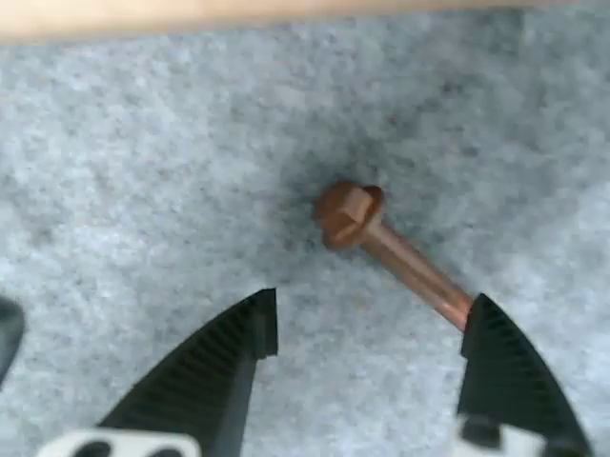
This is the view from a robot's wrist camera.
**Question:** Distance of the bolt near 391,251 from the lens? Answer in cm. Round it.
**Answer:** 12 cm

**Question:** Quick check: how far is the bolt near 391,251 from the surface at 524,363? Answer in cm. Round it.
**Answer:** 4 cm

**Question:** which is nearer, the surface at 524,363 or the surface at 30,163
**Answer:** the surface at 524,363

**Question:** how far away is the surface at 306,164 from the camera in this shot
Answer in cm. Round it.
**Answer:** 12 cm

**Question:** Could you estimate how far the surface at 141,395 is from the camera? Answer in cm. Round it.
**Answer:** 9 cm

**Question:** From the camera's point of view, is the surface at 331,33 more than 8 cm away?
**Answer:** yes

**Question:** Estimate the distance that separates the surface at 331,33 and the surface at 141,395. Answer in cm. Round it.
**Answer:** 9 cm

